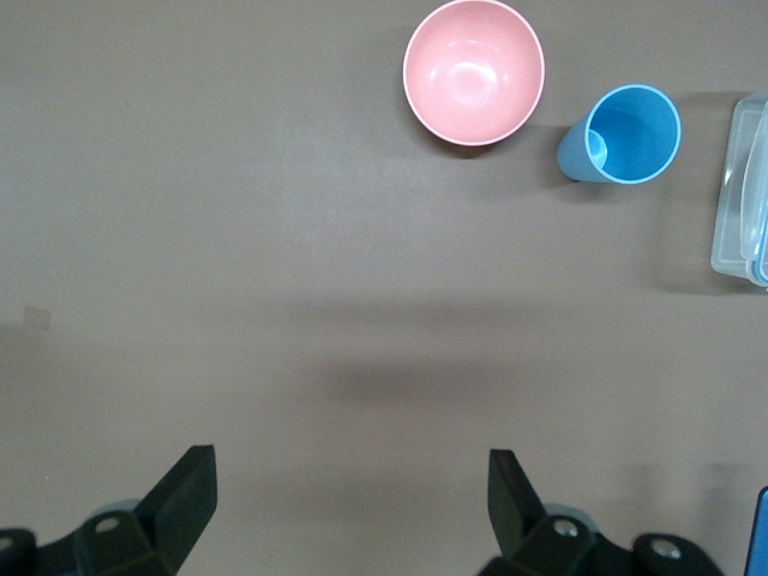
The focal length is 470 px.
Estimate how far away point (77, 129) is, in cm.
49.5
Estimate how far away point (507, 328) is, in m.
0.522
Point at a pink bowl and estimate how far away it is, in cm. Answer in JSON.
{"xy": [473, 66], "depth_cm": 47.1}
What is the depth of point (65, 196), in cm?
50.5
